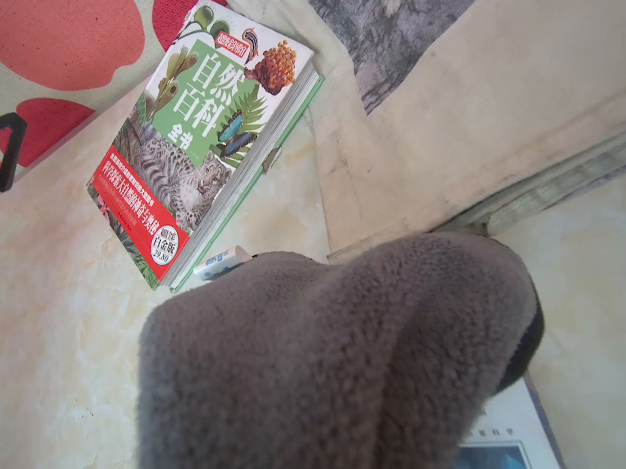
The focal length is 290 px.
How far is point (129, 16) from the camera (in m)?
0.36
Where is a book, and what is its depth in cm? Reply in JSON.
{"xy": [234, 83], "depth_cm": 27.6}
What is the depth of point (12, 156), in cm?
27.2
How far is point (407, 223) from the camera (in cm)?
16.9
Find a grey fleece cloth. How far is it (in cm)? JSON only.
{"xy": [290, 430], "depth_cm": 4.8}
